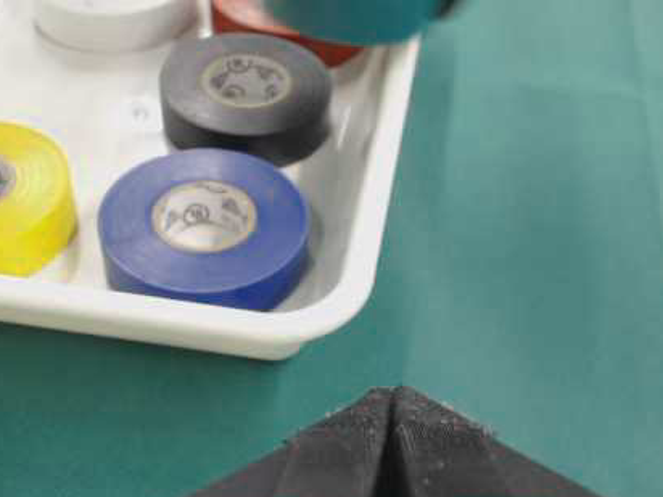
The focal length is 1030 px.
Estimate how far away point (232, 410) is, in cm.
30.3
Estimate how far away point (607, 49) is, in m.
0.462
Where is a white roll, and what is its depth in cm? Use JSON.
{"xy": [89, 24], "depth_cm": 41.0}
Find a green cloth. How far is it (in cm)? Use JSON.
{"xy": [636, 264], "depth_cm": 36.2}
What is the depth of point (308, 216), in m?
0.326
